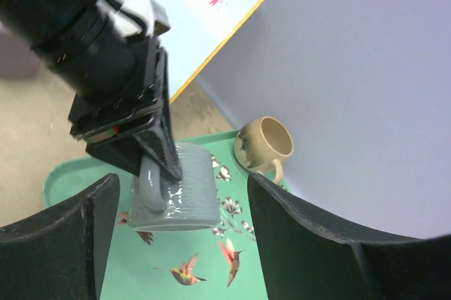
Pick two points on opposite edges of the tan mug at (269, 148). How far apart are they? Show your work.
Physical size: about 10.1 cm
Endpoints: (237, 133), (288, 157)
Size in pixels = sqrt((288 - 237)^2 + (157 - 133)^2) = 56 px
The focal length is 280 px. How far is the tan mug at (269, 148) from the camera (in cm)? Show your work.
Depth = focal length * physical size / size in pixels = 280 * 10.1 / 56 = 50.5 cm
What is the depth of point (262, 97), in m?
0.574
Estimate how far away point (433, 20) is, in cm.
37.7
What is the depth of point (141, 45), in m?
0.226
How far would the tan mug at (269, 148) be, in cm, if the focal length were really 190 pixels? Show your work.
Depth = focal length * physical size / size in pixels = 190 * 10.1 / 56 = 34.3 cm
